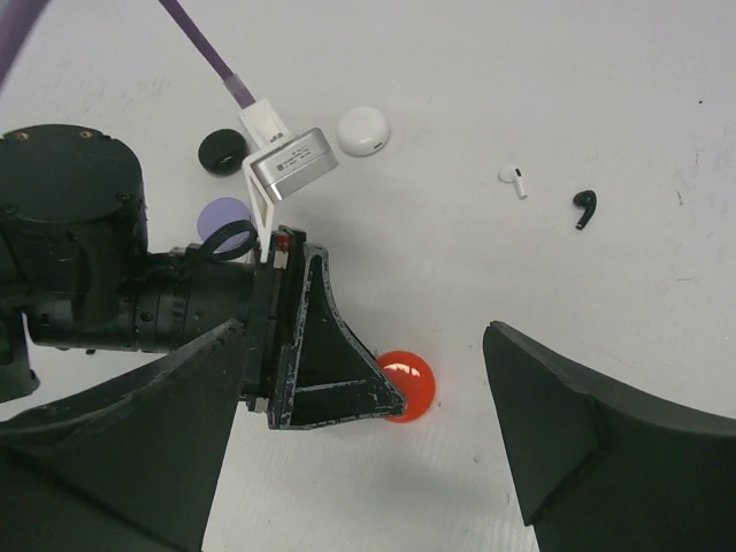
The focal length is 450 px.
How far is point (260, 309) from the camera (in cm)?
22.3
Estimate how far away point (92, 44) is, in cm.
57.0
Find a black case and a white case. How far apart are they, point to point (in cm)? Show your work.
Black case: pixel (222, 151), depth ≈ 42.6 cm
White case: pixel (363, 130), depth ≈ 40.6 cm
Offset across the image ≈ 13.6 cm
Depth offset = 42.6 - 40.6 = 2.0 cm
Straight-line distance = √(offset across the image² + depth offset²) = √(13.6² + 2.0²) = 13.7 cm
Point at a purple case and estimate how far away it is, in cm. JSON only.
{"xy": [219, 215], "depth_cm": 39.7}
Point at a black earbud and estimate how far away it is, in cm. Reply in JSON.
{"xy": [585, 207], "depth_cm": 35.0}
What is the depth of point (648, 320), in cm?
31.1
